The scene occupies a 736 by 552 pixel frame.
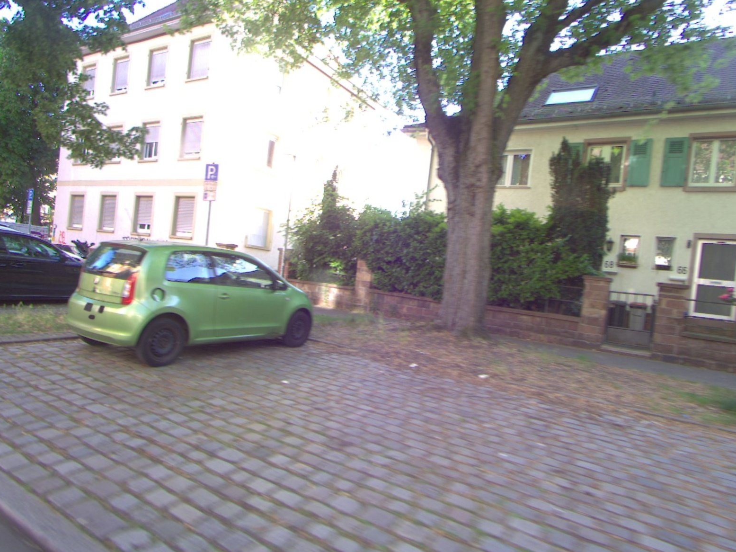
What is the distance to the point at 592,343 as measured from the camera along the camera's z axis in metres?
10.5

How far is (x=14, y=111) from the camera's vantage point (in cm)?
2391

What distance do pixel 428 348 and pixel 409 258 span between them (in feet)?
17.7

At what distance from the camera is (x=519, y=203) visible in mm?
15596

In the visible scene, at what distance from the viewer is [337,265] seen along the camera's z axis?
14.4m

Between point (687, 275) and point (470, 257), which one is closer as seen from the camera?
point (470, 257)

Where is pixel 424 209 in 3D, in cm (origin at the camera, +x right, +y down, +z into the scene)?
(174, -194, 1426)

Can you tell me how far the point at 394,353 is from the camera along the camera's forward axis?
296 inches

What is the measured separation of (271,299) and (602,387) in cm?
488

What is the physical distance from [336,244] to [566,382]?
9053 millimetres

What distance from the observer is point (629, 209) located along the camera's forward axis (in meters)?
13.8

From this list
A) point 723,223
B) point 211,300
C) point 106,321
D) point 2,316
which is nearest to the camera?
point 106,321

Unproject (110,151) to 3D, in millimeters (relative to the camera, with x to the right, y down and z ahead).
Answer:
(-4191, -1945, 7772)

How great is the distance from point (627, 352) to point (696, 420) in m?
5.03

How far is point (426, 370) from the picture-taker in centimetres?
686

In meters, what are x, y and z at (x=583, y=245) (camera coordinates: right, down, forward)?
(4.98, -0.68, 10.70)

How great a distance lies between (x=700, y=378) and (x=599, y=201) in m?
4.16

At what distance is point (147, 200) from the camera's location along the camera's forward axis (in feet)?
66.5

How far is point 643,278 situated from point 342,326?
9.57m

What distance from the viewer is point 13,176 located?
23.3 metres

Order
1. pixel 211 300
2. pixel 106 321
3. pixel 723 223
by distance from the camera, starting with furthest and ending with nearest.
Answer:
1. pixel 723 223
2. pixel 211 300
3. pixel 106 321

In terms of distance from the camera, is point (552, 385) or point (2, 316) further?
point (2, 316)
